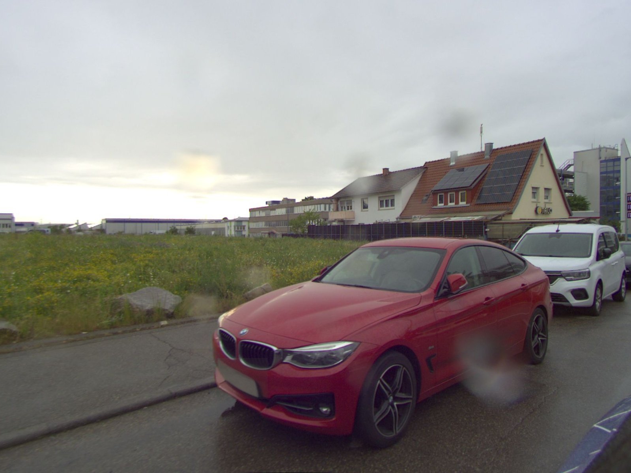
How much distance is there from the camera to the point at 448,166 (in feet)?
131

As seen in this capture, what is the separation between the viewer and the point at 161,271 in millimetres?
8808

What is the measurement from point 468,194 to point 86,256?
3072 cm

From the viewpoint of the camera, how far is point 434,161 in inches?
1667

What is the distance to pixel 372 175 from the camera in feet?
165

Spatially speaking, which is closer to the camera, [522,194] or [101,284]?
[101,284]

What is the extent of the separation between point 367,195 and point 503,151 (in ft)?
48.1

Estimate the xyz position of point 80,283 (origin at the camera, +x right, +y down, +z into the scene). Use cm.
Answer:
(-475, 92, 765)

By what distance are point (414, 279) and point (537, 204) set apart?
3242cm

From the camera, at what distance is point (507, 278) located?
14.9ft

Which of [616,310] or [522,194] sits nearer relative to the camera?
[616,310]

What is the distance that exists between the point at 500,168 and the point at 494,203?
12.2ft

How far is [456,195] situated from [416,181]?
6.48 meters

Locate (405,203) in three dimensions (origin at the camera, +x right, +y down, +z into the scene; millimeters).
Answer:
(9230, -3238, 40931)

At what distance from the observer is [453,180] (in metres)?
37.1

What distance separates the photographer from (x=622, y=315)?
25.3 feet

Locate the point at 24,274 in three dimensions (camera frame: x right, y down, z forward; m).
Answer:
(-7.41, 0.92, 9.56)

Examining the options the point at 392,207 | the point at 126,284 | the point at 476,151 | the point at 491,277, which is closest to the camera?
the point at 491,277

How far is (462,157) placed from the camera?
3937 centimetres

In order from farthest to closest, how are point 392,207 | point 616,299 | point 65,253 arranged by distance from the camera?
point 392,207, point 65,253, point 616,299

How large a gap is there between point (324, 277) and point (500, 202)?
3155cm

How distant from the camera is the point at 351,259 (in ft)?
15.7

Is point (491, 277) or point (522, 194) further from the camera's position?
point (522, 194)
